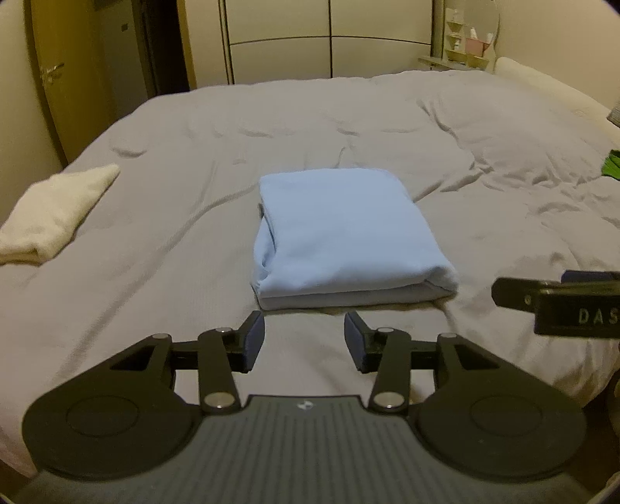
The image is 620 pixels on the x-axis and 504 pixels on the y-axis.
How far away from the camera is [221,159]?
1.875 ft

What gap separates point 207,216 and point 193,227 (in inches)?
1.22

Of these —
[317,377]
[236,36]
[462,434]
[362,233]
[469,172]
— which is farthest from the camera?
[236,36]

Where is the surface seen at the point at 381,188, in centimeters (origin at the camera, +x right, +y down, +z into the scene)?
(10.8, -9.7, 41.7)

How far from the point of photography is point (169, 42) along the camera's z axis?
152.0cm

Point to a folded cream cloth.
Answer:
[54, 211]

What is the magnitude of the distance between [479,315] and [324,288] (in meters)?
0.174

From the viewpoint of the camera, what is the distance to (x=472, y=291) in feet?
0.977

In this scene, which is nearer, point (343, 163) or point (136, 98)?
point (343, 163)

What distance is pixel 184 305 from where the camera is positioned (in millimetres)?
307

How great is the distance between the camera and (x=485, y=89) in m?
0.750

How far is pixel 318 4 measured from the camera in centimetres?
144.2

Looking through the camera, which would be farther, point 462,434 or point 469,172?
point 469,172

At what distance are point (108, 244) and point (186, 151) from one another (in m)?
0.318

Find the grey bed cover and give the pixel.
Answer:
(155, 252)

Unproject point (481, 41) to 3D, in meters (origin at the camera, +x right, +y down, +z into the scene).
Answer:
(1.081, -1.329, 1.213)

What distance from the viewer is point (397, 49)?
5.585 ft

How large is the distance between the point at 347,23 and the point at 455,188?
71.95 inches

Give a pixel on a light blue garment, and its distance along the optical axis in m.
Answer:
(341, 237), 0.326 m

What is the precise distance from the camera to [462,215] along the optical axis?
1.388 ft
